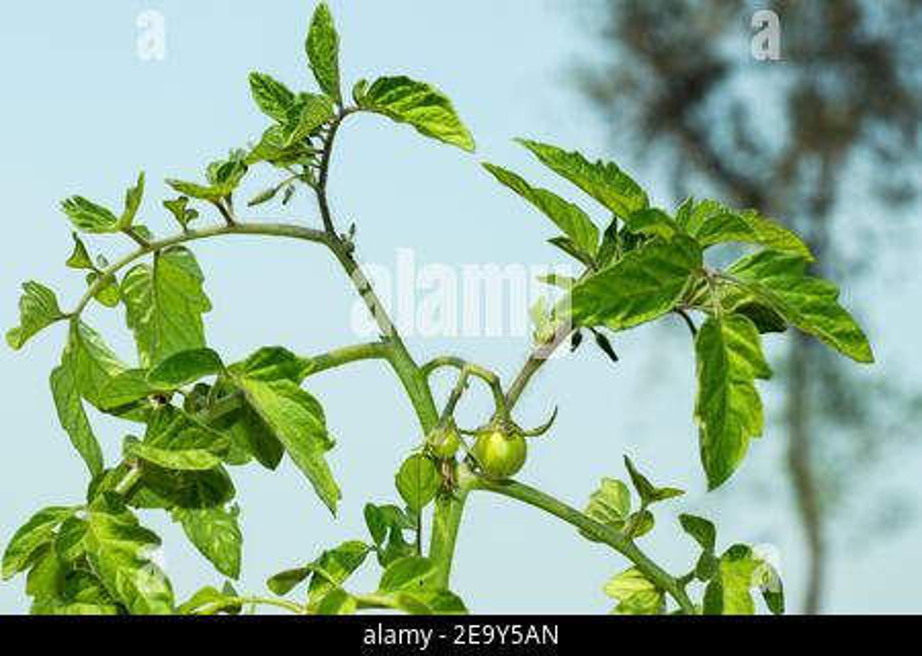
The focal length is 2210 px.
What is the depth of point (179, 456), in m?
0.750
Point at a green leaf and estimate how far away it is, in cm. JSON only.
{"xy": [728, 392], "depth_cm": 72.1}
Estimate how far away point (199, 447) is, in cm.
75.5
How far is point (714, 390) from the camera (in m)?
0.721
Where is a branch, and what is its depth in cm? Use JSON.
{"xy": [593, 531], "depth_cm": 79.8}
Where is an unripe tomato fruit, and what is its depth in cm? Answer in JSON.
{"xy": [500, 452], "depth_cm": 78.3}
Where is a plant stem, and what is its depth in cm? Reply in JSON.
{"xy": [195, 238], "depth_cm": 82.5}
